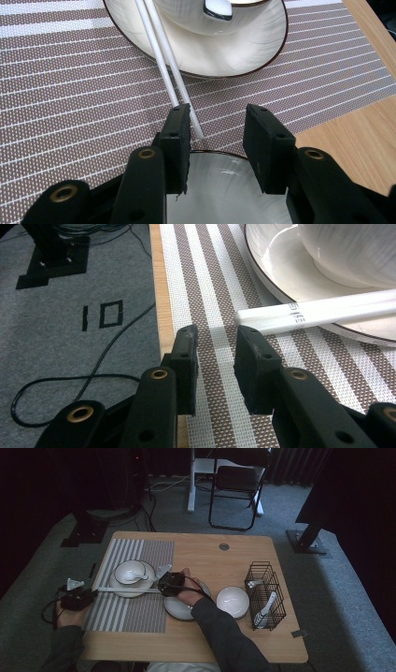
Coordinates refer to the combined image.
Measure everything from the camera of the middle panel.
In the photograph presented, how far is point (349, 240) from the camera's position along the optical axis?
0.363ft

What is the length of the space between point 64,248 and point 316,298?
1.300 metres

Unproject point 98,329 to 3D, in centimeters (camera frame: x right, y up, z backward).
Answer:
(-44.0, 2.9, -89.4)

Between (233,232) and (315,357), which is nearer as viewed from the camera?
(315,357)

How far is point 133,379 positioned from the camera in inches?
30.80

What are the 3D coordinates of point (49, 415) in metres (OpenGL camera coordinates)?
(-0.531, -0.284, -0.720)

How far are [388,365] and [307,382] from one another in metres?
0.111

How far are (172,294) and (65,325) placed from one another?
93.9 centimetres

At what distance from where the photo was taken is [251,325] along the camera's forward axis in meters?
0.107

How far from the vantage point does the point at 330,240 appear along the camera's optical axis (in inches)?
4.72

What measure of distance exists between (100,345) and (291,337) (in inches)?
33.78

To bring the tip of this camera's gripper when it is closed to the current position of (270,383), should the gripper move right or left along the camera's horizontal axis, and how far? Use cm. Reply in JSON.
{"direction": "right", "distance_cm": 1.8}

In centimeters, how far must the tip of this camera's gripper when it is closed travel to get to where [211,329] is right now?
3.7

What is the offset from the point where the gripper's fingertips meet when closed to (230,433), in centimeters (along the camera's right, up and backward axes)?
(0.9, -4.7, 0.0)

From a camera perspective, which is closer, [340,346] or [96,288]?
[340,346]

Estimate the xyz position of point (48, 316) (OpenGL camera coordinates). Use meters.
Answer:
(-0.693, 0.091, -0.930)

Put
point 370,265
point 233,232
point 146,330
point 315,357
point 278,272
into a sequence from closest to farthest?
point 370,265 < point 315,357 < point 278,272 < point 233,232 < point 146,330

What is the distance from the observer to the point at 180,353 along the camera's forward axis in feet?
0.265

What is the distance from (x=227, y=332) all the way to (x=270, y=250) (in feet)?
0.301

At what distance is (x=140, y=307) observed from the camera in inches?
37.38

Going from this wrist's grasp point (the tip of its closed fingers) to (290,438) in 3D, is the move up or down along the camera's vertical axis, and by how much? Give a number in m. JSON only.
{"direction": "down", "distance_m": 0.025}

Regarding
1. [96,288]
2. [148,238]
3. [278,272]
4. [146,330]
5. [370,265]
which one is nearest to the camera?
[370,265]

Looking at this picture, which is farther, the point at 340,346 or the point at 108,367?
the point at 108,367

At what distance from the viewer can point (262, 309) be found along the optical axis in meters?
0.116

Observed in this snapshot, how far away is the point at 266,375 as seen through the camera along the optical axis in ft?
0.252

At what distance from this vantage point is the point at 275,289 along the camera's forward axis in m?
0.133

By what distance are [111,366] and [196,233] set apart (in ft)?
2.394
